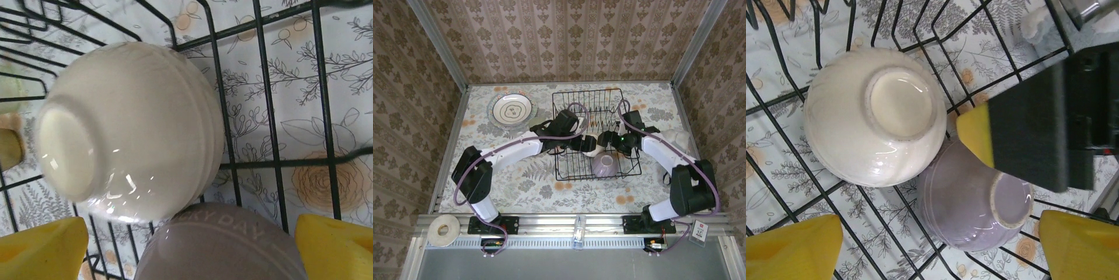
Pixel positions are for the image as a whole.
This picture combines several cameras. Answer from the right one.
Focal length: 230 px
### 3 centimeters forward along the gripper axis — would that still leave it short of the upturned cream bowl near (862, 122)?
Yes

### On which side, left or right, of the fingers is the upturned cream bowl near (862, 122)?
Left

